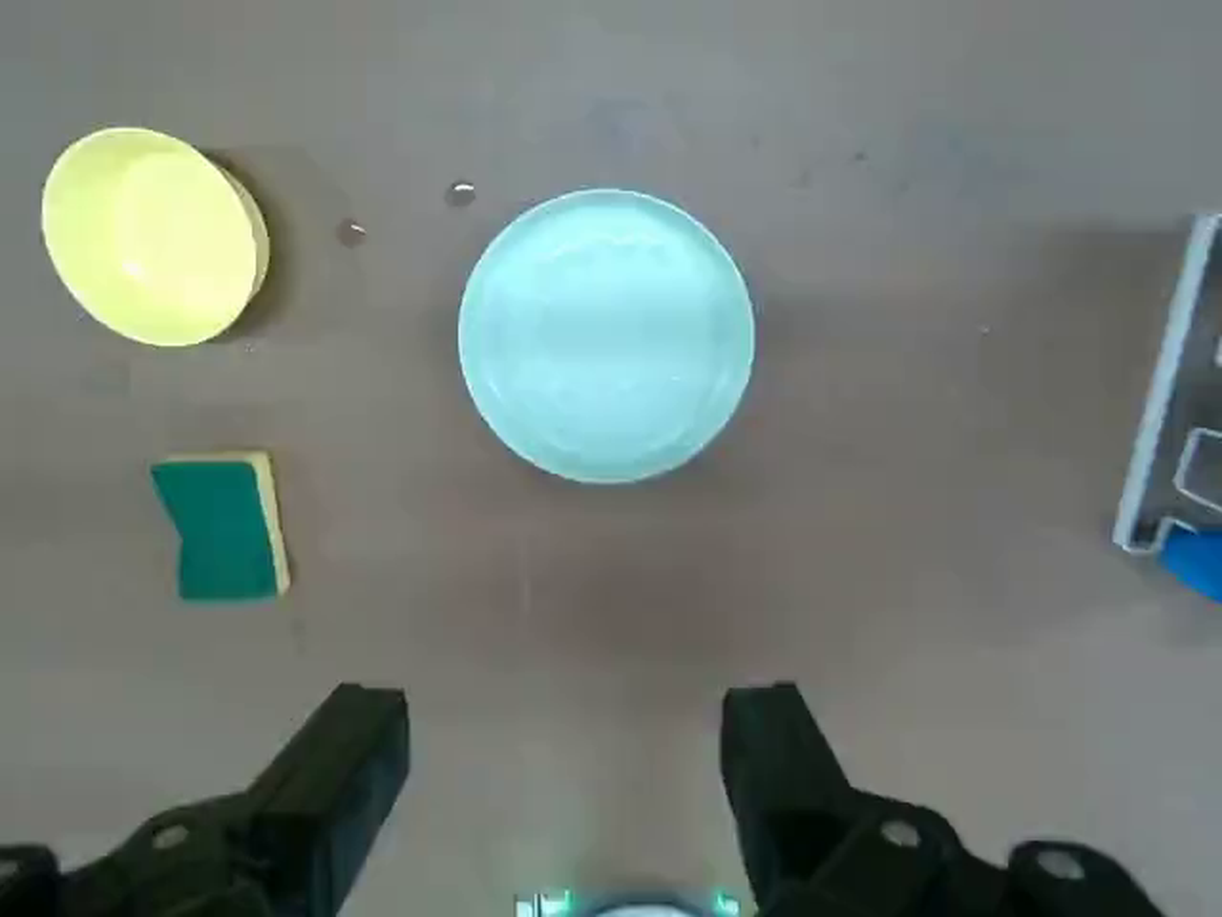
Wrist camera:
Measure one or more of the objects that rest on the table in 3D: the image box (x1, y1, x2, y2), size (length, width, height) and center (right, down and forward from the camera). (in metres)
1. yellow bowl: [42, 128, 269, 346]; [0.113, 0.112, 0.044]; [-0.265, -0.128, 0.440] m

